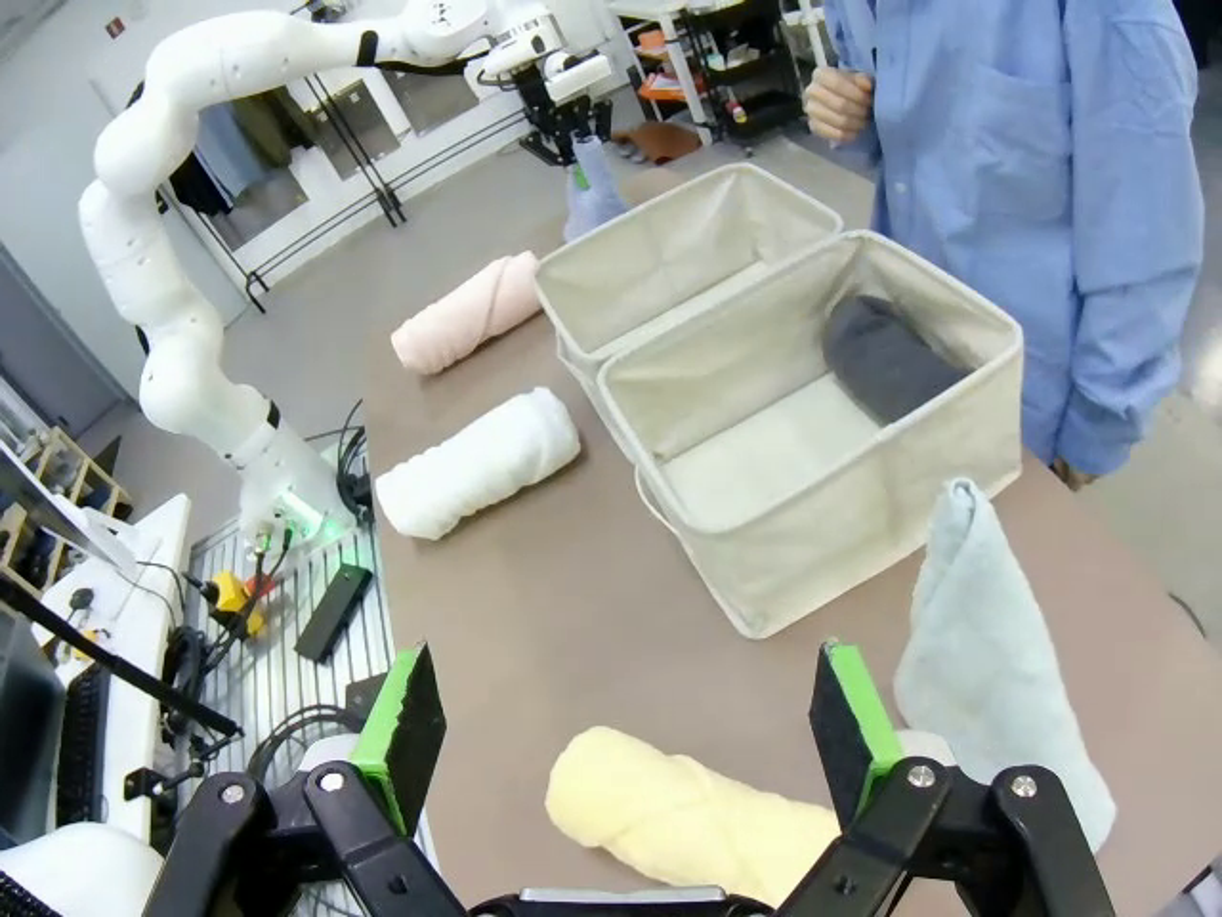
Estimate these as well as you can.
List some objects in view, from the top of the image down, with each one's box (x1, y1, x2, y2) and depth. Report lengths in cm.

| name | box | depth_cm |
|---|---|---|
| light blue towel | [563, 136, 628, 243] | 83.1 |
| beige fabric storage bin | [537, 164, 842, 420] | 77.7 |
| beige fabric storage bin | [598, 231, 1022, 638] | 41.7 |
| rolled pink towel | [391, 252, 540, 374] | 88.4 |
| dark gray towel | [821, 296, 968, 424] | 55.1 |
| rolled white towel | [376, 388, 580, 541] | 66.8 |
| light blue towel | [895, 480, 1117, 850] | 32.4 |
| black keyboard | [55, 665, 111, 825] | 79.7 |
| rolled yellow towel | [546, 726, 840, 907] | 37.9 |

